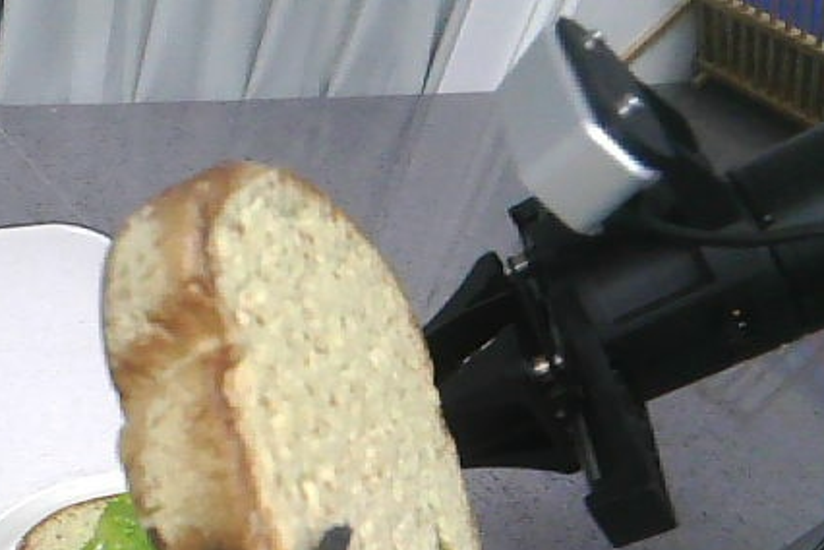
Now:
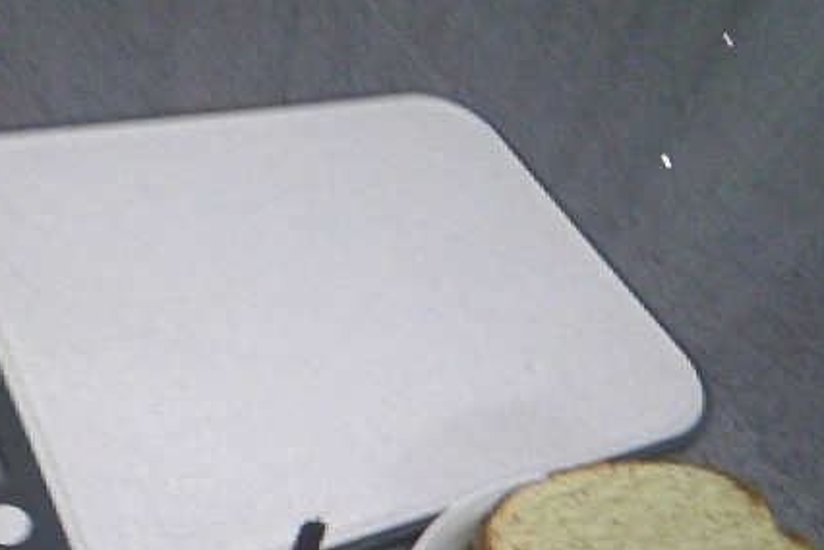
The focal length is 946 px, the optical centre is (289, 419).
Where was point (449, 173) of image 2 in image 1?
[75, 277]
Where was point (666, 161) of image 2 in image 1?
hidden
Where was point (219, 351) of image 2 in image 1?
out of view
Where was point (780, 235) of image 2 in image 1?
hidden
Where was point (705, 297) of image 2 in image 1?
hidden
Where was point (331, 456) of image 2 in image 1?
out of view
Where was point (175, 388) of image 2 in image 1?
out of view
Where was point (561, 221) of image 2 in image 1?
hidden
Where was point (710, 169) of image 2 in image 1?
hidden
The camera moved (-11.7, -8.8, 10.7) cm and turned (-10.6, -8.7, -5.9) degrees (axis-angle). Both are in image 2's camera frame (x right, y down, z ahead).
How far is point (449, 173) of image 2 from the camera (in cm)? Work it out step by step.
Match in image 1: (75, 277)
Lens distortion: small
Without the rotation = (75, 277) rotated by (10.6, 8.7, 5.9) degrees = (241, 81)
Parallax in x = 241 − 449 = -208 px
Pixels from centre = 241 − 289 = -48 px
Depth = (focal length × move right − pixels from centre × move ahead) / parallax = (946 × (-11.7) − (-48) × 10.7) / (-208) = (-11068.2 − (-513.6)) / (-208) = -10554.6 / (-208) = 50.7 cm
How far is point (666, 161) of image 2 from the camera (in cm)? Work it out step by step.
Match in image 1: hidden, so can't triangulate
Depth ≈ 57.8 cm
